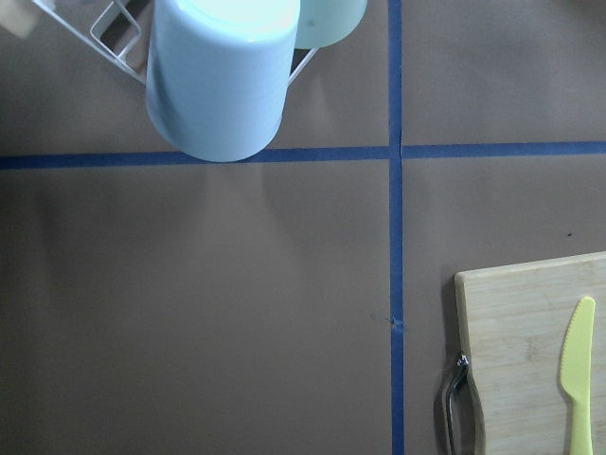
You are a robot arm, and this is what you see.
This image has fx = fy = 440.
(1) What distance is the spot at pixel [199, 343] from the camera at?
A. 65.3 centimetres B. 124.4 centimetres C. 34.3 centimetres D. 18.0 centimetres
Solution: C
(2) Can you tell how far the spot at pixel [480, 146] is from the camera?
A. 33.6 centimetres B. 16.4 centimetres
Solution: A
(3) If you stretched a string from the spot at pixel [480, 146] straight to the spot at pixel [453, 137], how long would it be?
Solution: 2.2 centimetres.
